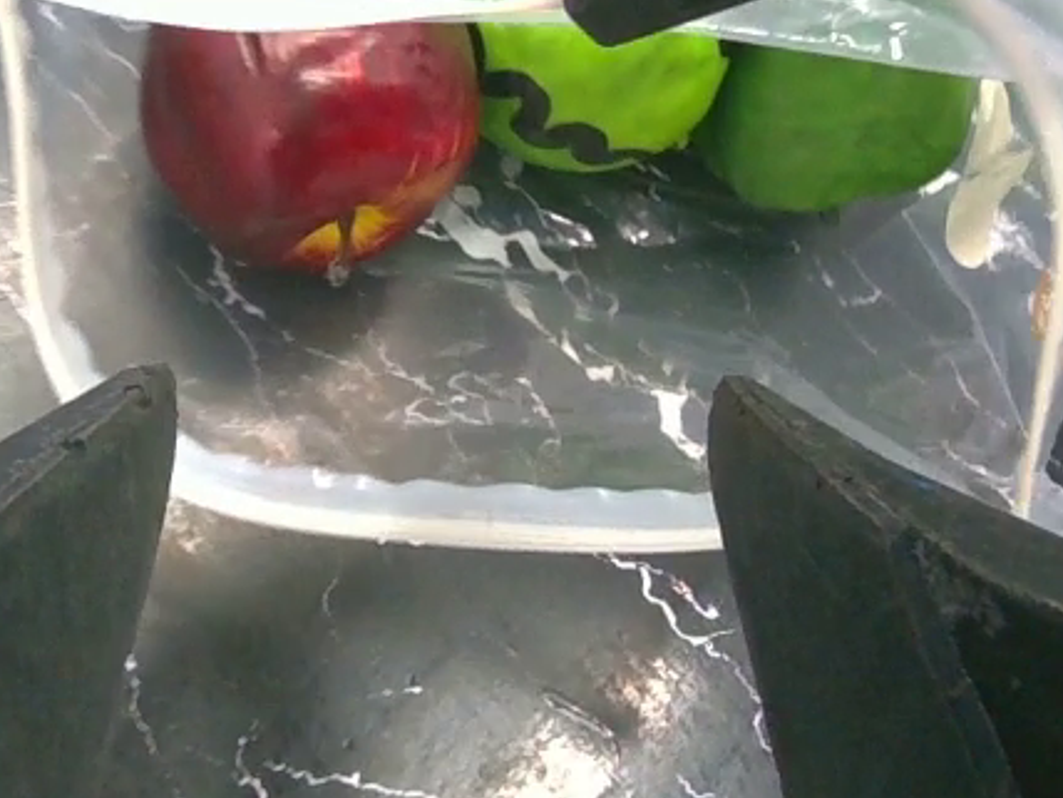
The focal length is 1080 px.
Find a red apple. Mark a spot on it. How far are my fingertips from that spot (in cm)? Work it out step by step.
Where the fingertips would meet: at (437, 399), depth ≈ 14.9 cm
Red apple: at (309, 125), depth ≈ 20.8 cm
Ahead = object depth - fingertip depth = 20.8 - 14.9 = 5.9 cm
Right of the fingertips ≈ -2.6 cm
Down from the fingertips ≈ -4.6 cm
Distance = √(ahead² + right² + down²) = √(5.9² + (-2.6)² + (-4.6)²) = 7.9 cm
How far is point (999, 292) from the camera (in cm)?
33.6
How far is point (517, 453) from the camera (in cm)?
26.1
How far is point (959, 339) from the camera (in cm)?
32.1
